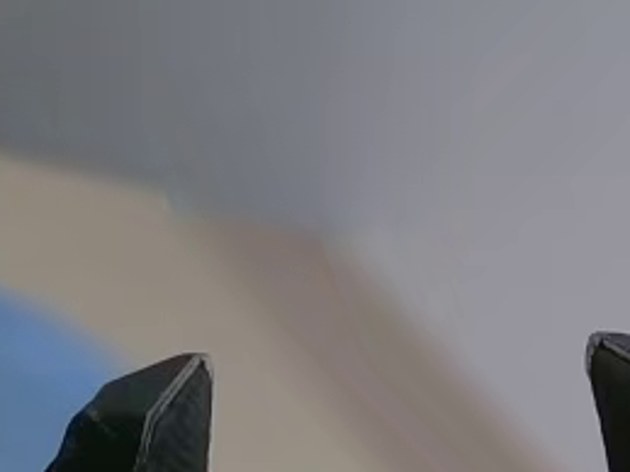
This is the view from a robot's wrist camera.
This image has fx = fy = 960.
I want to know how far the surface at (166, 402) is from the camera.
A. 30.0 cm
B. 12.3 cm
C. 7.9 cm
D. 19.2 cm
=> C. 7.9 cm
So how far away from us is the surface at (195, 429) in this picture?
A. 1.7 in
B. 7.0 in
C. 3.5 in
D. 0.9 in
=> C. 3.5 in
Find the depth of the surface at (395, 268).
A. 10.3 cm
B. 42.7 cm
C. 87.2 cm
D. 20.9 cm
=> C. 87.2 cm
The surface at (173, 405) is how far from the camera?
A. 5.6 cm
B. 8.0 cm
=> B. 8.0 cm
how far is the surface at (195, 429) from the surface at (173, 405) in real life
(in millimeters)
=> 10 mm
